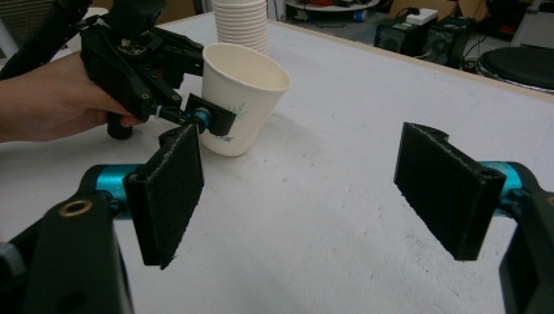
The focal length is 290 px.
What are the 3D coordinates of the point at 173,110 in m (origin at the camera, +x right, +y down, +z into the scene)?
(-0.078, -0.035, 0.215)

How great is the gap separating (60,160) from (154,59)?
14.4 cm

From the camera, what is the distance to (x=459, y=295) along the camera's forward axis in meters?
0.17

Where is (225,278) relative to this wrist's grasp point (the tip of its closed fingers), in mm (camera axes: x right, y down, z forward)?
(-42, 73, 73)

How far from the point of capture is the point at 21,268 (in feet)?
0.20

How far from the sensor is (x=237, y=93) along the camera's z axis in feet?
0.73

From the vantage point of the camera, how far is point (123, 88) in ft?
0.69

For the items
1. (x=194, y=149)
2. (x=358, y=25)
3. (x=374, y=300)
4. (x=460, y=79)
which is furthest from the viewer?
(x=358, y=25)

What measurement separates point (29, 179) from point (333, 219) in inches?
10.94

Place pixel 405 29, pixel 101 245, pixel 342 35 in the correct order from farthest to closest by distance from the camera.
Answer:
pixel 342 35
pixel 405 29
pixel 101 245

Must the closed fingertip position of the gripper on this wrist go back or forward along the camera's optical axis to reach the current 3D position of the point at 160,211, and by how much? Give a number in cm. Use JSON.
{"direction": "back", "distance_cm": 3.5}

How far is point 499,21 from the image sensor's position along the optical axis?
7.210 feet

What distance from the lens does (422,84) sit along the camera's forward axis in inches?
14.77

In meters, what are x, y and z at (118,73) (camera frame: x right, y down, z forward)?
(-0.117, -0.061, 0.208)

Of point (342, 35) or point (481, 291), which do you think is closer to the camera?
point (481, 291)

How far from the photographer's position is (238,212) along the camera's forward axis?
0.23 meters

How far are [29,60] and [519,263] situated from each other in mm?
340

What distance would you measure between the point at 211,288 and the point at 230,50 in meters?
0.20

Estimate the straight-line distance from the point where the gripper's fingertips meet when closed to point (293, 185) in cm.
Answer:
13.5

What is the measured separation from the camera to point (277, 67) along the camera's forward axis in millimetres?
271

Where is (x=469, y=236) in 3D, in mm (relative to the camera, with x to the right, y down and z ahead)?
(51, 21, 75)

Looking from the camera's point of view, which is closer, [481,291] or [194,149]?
[194,149]

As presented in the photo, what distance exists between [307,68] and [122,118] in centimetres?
26.5

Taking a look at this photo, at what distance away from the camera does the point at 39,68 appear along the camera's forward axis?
0.23 meters

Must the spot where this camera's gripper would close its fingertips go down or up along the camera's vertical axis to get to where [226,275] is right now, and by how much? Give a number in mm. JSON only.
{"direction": "down", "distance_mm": 72}

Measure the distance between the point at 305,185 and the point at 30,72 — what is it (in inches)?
9.50

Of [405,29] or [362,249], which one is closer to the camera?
[362,249]
